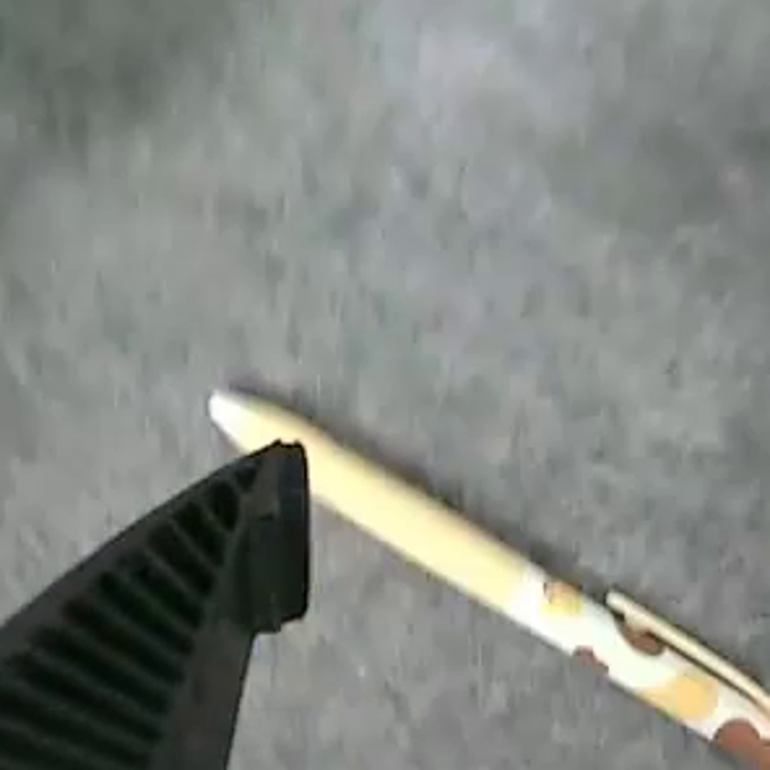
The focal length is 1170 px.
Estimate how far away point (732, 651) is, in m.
0.24
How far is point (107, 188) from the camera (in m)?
0.23
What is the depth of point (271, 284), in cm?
23.1
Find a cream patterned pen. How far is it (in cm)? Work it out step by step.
Location: (412, 524)
Edge pixels: (488, 607), (521, 551)
Size in pixels = sqrt((521 - 488)**2 + (607 - 551)**2) = 65 px
Physical size ~ 1.3 cm
Distance from the camera = focal length * physical size / size in pixels = 1170 * 1.3 / 65 = 23.4 cm
